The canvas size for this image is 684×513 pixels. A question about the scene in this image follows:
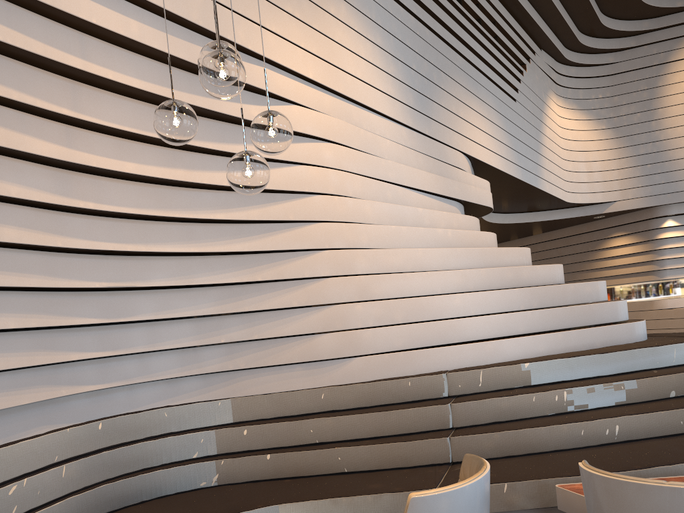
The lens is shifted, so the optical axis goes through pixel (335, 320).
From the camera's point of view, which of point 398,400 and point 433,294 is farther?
point 433,294

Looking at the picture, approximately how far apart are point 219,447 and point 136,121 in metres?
1.97

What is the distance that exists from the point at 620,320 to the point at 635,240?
6.82 metres

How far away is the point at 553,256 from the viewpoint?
12.4 m

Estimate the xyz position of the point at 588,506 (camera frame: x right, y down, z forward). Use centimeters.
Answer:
(88, 64, 204)

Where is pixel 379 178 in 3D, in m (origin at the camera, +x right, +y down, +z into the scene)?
(0.33, -1.06, 4.39)

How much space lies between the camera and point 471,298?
14.2 feet

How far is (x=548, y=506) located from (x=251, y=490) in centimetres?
168

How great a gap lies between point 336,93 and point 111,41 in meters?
1.73

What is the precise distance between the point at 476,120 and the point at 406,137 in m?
1.83

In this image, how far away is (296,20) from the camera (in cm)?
368

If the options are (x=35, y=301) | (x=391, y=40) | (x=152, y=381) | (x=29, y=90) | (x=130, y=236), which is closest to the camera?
(x=29, y=90)

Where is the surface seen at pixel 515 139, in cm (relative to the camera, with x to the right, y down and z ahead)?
(230, -230, 751)

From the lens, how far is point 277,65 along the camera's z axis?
11.6 feet

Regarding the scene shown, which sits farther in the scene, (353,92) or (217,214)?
(353,92)

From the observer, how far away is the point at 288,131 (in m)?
2.25

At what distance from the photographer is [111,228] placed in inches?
118

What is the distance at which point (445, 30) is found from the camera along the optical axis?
5.80 m

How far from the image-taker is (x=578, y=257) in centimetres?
1192

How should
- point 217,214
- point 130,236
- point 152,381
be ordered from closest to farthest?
point 130,236, point 217,214, point 152,381

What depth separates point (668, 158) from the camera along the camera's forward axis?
9890mm

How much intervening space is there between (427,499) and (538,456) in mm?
1994
